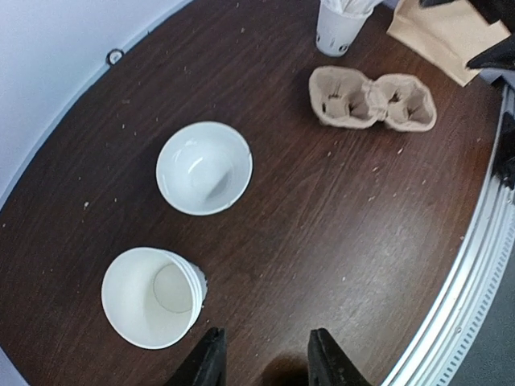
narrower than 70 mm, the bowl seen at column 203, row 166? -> no
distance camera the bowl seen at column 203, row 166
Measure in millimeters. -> approx. 363 mm
